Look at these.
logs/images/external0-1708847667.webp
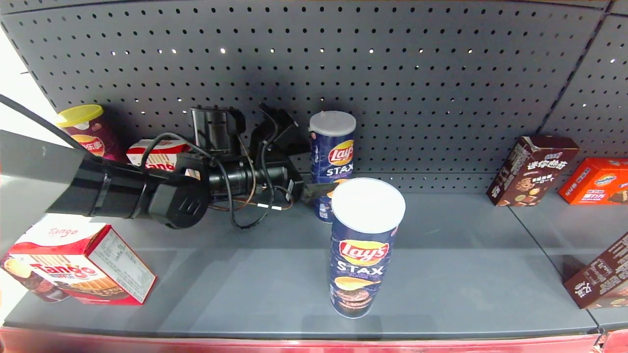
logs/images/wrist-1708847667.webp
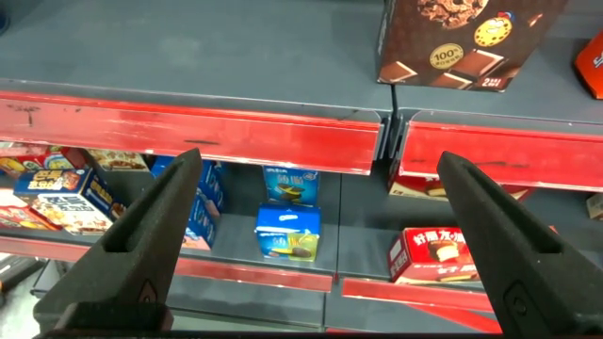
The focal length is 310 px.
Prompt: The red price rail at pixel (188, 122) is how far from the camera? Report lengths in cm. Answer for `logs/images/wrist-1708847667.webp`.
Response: 21.2 cm.

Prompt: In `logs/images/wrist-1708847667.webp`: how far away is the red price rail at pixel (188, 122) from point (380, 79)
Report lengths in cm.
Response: 13.5 cm.

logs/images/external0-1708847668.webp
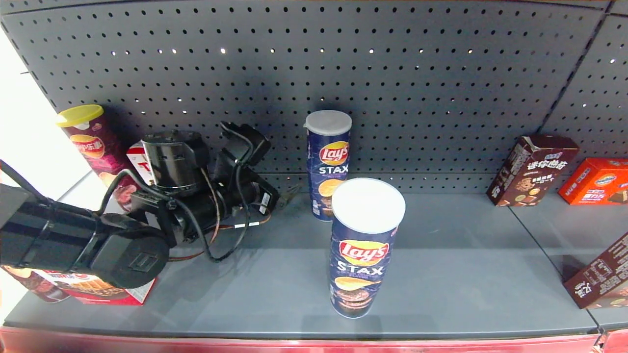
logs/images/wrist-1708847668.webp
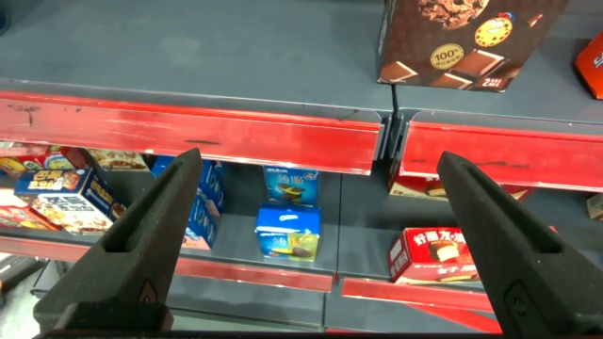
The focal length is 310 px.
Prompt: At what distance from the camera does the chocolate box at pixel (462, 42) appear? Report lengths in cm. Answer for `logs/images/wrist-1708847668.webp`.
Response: 18.1 cm.

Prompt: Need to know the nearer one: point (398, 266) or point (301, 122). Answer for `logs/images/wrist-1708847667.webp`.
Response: Point (301, 122).

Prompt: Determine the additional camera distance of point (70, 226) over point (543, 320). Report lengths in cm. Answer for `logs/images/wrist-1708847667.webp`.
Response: 44.7 cm.

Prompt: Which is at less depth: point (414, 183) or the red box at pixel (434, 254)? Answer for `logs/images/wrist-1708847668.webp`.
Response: The red box at pixel (434, 254).

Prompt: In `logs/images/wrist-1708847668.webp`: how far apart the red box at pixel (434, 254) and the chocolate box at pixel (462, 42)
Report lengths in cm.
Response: 34.5 cm.

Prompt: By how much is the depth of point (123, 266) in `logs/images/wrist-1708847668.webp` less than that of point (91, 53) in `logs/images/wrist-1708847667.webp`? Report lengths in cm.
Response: 16.5 cm.

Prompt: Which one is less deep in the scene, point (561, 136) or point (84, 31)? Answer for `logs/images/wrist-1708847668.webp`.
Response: Point (561, 136).

